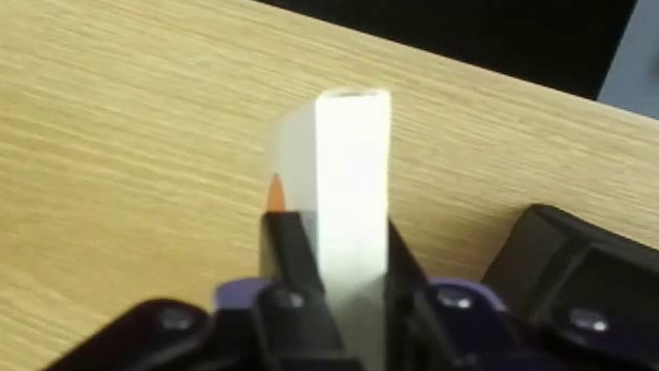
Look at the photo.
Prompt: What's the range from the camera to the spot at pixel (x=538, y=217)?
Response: 0.357 m.

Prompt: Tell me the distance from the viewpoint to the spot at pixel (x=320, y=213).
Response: 0.149 m.

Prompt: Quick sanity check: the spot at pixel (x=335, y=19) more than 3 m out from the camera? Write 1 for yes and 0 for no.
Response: 0

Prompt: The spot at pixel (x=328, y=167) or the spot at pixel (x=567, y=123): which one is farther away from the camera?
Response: The spot at pixel (x=567, y=123).

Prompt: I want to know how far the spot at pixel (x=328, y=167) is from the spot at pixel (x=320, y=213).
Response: 0.009 m.

